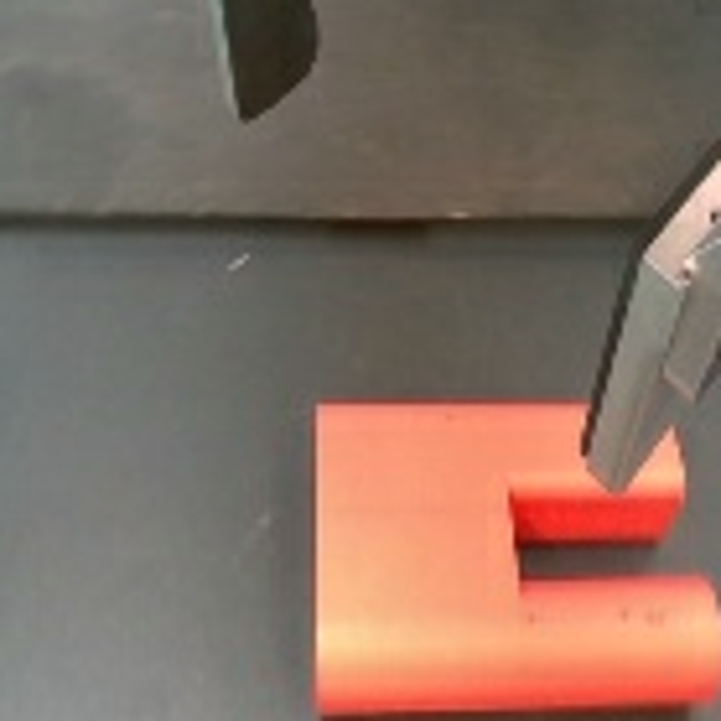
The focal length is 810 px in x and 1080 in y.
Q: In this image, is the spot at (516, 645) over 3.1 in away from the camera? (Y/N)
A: Y
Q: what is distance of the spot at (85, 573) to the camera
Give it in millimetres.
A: 222 mm
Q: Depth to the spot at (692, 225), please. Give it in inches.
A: 4 in
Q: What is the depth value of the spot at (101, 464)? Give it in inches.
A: 9 in
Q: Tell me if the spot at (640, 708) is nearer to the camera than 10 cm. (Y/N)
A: N
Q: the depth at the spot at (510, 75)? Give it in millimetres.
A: 280 mm
